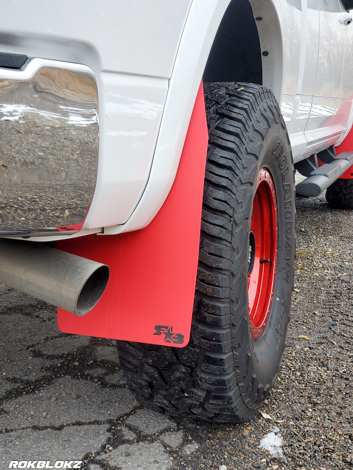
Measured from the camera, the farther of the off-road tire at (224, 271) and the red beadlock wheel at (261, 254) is the red beadlock wheel.
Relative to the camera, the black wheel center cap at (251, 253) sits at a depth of 1.72 m.
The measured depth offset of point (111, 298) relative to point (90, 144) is 0.25 m.
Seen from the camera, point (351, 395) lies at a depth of 1.60 m.
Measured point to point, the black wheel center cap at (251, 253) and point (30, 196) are 0.82 m apart.
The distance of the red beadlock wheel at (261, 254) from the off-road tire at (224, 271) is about 0.42 m.
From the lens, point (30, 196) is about 1.05 m away.
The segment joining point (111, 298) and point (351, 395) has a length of 0.73 m.
